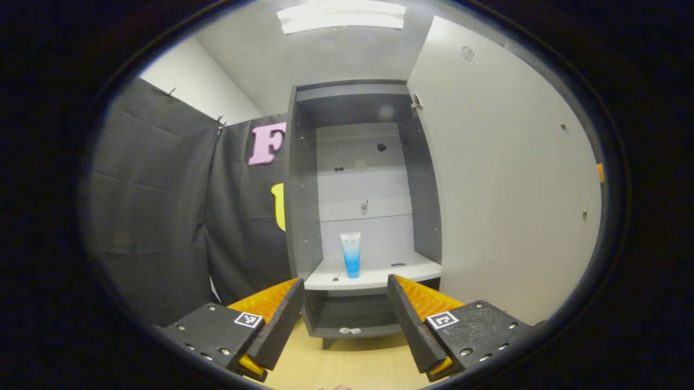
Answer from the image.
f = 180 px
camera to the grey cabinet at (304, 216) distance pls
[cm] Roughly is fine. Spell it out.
Forty-nine centimetres
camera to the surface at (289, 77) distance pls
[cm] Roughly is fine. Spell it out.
One hundred ninety-five centimetres
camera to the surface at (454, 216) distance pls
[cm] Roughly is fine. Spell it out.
Thirty-two centimetres
